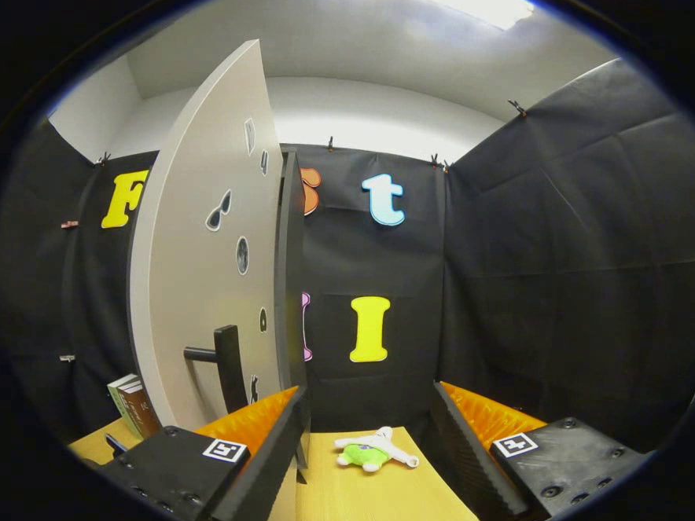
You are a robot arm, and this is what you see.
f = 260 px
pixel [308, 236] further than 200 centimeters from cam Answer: no
